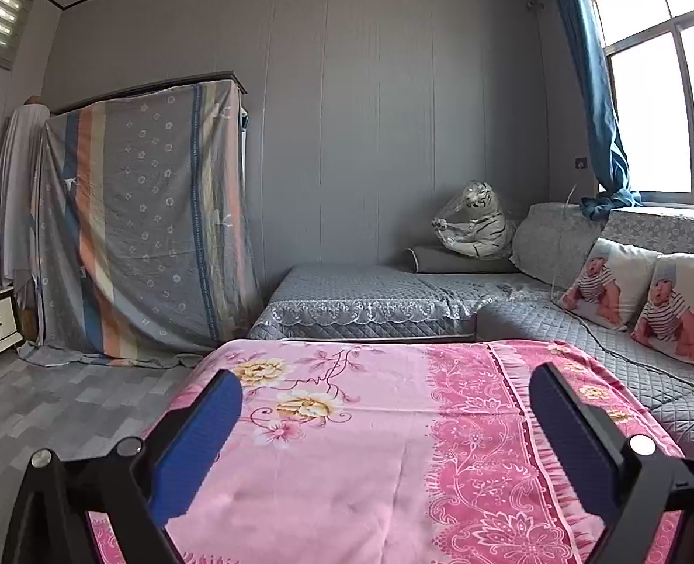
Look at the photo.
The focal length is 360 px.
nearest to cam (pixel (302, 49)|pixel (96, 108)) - pixel (96, 108)
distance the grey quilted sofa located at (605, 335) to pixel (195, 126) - 2.21 m
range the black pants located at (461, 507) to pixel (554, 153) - black pants not visible
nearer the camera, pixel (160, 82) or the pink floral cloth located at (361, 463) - the pink floral cloth located at (361, 463)
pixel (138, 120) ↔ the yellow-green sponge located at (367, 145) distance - not in frame
